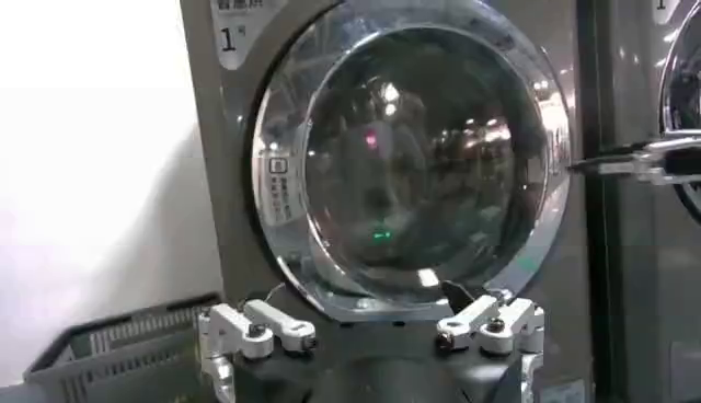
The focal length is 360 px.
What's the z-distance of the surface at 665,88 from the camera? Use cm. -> 71.0
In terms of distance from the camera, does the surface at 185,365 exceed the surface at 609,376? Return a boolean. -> True
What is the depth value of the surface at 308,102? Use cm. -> 51.7
